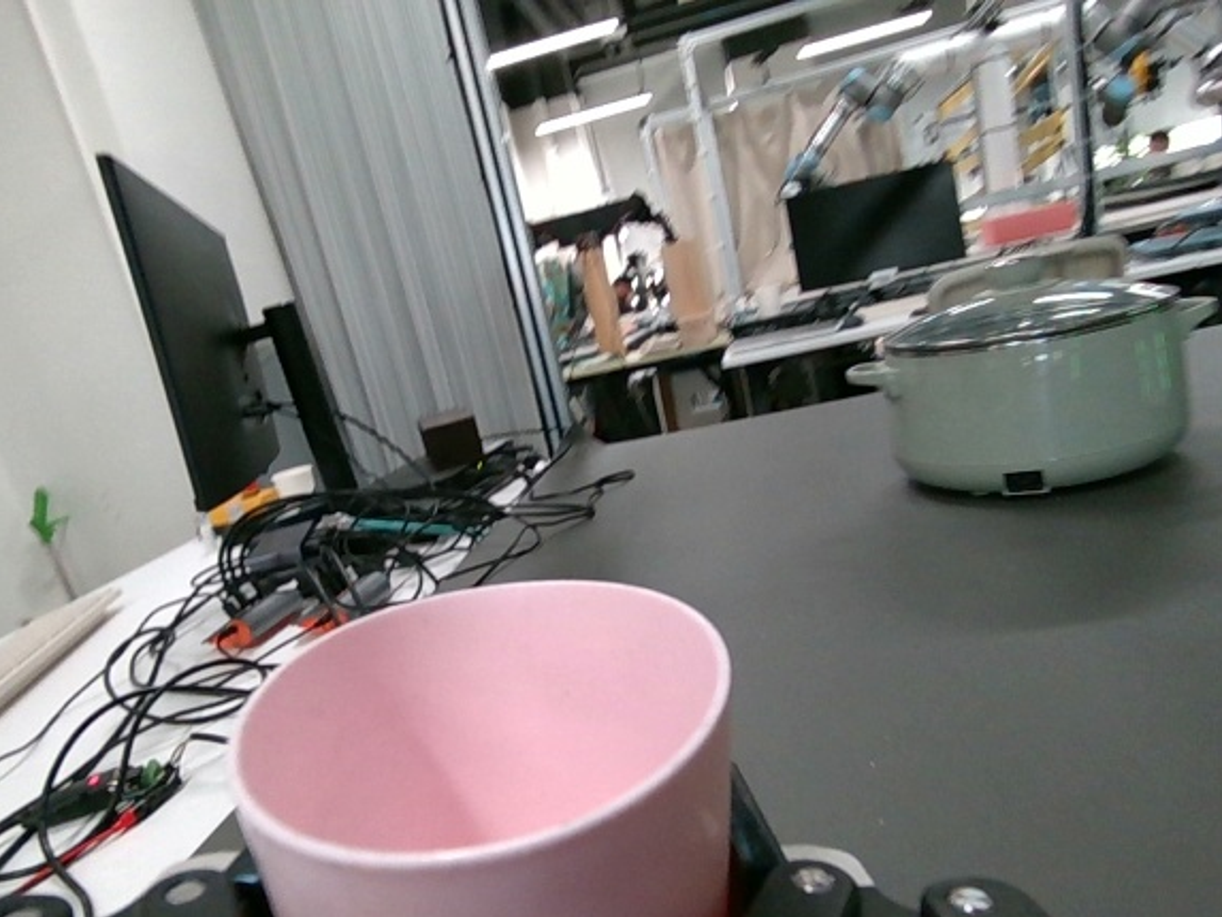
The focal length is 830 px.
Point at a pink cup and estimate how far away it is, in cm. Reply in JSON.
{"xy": [483, 783], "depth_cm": 15.3}
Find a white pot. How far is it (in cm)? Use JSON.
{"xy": [1037, 389], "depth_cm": 65.8}
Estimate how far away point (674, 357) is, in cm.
282.8
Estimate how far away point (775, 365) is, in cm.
236.5
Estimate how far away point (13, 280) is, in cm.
221.9
